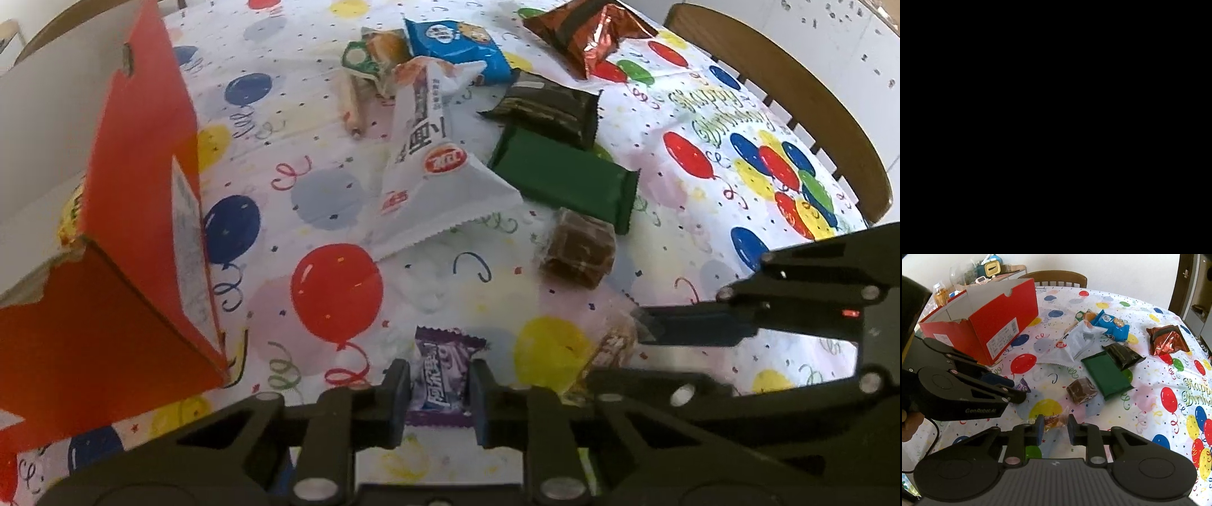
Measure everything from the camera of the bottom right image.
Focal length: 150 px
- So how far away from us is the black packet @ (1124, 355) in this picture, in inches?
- 8.3 in
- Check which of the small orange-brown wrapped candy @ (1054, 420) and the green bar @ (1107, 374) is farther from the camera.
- the green bar
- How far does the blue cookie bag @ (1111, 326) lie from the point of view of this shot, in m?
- 0.255 m
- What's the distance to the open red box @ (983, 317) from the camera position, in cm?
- 19.2 cm
